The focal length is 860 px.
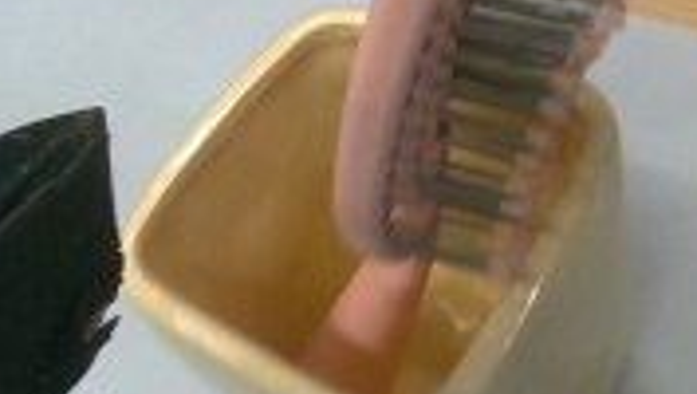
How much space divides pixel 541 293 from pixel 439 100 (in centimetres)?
5.3

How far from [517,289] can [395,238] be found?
0.104 feet

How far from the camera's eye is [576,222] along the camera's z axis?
0.152 m

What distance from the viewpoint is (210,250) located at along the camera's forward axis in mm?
194

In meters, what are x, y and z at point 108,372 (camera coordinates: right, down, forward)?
(-0.078, 0.056, 0.290)

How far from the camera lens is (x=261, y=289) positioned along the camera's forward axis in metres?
0.213

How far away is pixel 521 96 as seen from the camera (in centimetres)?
10.8

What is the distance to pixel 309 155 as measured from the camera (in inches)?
8.33

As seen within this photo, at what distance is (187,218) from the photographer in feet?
0.608

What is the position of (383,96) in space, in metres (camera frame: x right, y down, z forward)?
(0.004, -0.012, 0.102)

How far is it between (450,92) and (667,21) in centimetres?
25.1

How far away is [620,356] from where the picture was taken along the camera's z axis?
0.757ft

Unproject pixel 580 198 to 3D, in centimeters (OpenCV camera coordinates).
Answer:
(4.2, 0.0, 15.4)

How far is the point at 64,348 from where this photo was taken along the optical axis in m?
0.084

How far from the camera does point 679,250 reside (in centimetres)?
25.9

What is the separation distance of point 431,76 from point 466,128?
1.4 cm
